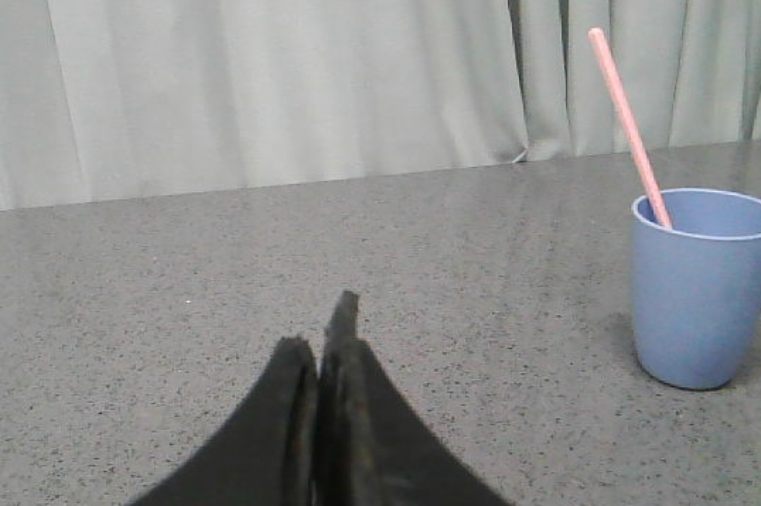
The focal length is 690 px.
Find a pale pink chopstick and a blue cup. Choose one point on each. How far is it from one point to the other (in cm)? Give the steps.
Pale pink chopstick: at (600, 44), depth ≈ 42.3 cm
Blue cup: at (703, 270), depth ≈ 38.0 cm
Offset in the image plane ≈ 14.0 cm
Depth offset = 42.3 − 38.0 = 4.3 cm
Distance = √(offset in the image plane² + depth offset²) = √(14.0² + 4.3²) = 14.6 cm
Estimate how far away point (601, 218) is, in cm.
67.2
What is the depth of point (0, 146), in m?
0.789
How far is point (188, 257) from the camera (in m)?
0.656
